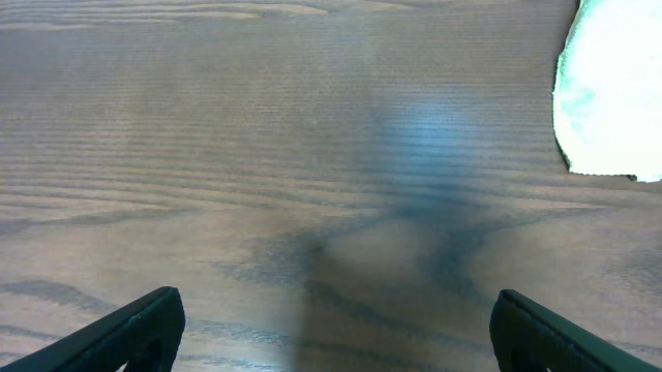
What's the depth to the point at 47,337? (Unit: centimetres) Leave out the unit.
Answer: 19.1
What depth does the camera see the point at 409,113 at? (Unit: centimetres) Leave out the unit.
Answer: 23.5
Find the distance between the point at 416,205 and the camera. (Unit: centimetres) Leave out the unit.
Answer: 20.7
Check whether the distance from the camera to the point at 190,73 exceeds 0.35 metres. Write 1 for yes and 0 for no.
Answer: 0
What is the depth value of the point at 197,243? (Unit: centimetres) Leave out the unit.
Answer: 20.8
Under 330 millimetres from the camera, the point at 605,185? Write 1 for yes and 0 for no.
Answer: 1
